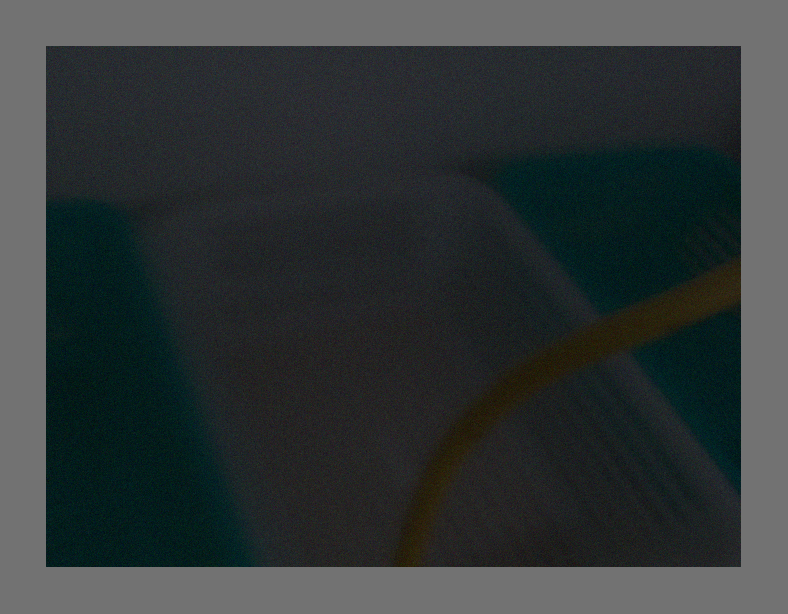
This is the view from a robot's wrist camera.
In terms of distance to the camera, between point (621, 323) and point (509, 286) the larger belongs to point (509, 286).
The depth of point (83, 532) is 38 centimeters.
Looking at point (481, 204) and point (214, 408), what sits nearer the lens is point (214, 408).
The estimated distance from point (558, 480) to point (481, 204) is 21 centimeters.
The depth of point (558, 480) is 47 centimeters.
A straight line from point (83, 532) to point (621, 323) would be 40 centimeters long.
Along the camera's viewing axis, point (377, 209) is 51 centimeters out.
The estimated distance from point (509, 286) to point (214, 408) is 25 centimeters.
